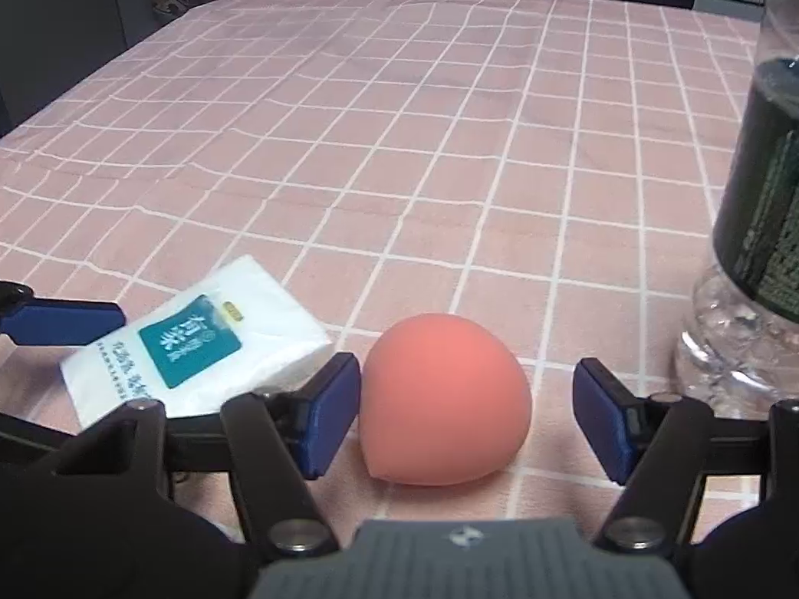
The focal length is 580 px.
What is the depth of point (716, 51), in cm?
46.3
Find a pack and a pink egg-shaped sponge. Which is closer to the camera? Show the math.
Pack: pixel (193, 348), depth ≈ 18.1 cm
Pink egg-shaped sponge: pixel (442, 401), depth ≈ 12.6 cm
Depths: 12.6 < 18.1
Answer: pink egg-shaped sponge
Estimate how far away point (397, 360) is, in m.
0.13
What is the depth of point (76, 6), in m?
1.93
